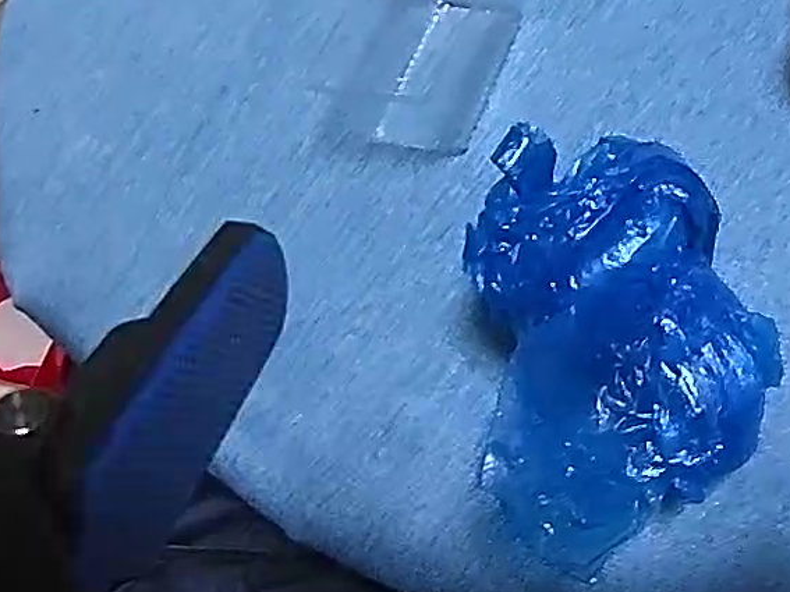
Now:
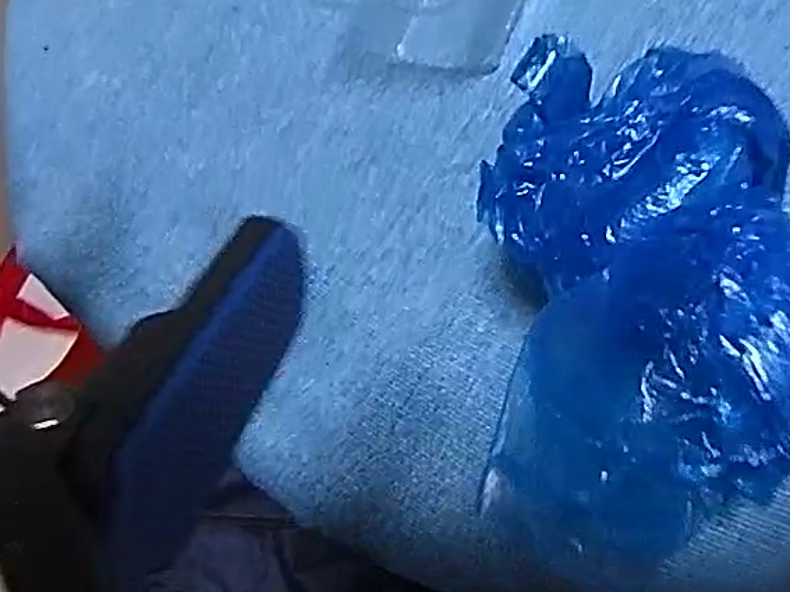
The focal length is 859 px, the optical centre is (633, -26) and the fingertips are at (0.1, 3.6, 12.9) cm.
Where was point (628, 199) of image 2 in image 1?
[588, 255]
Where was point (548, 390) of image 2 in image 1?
[529, 400]
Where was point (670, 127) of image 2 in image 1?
[622, 199]
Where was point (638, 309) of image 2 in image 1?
[595, 343]
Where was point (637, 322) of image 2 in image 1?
[594, 353]
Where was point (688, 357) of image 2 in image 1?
[635, 380]
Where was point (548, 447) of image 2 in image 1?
[528, 445]
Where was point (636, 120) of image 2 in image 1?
[594, 193]
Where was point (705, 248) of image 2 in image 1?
[649, 295]
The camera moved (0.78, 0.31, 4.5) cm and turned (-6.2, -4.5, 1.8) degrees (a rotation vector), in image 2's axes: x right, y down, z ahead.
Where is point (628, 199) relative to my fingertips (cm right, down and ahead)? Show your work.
In image 1: (588, 255)
Lens distortion: too large to triangulate
Depth ~ 16.5 cm
Right of the camera = (x - centre x) * depth / focal length = (628 - 633) * 16.5 / 859 = -0.1 cm
Down from the camera = (y - centre y) * depth / focal length = (199 - (-26)) * 16.5 / 859 = 4.3 cm
Offset = (right, down, depth) - fingertips = (-0.1, 4.3, 16.5) - (0.1, 3.6, 12.9) = (-0.2, 0.7, 3.6) cm
If I closed now, would that point be between the fingertips? no
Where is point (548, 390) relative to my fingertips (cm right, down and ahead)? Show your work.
In image 1: (529, 400)
Lens distortion: too large to triangulate
Depth ~ 14.9 cm
Right of the camera ~ -1.6 cm
Down from the camera ~ 7.9 cm
Offset = (right, down, depth) - fingertips = (-1.6, 7.9, 14.9) - (0.1, 3.6, 12.9) = (-1.7, 4.3, 2.0) cm
If I closed now, would that point be between the fingertips? no
